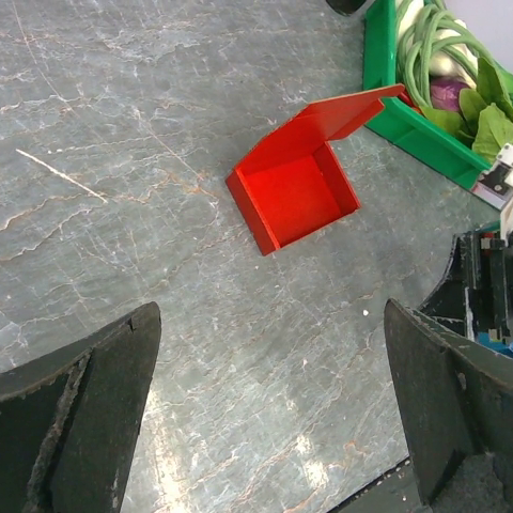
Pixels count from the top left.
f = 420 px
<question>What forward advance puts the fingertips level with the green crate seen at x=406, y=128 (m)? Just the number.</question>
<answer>0.374</answer>
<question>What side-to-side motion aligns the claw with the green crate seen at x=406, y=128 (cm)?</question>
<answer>16.5 right</answer>
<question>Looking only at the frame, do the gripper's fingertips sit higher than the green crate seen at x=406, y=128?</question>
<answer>no</answer>
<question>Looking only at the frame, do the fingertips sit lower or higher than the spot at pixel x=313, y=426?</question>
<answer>higher</answer>
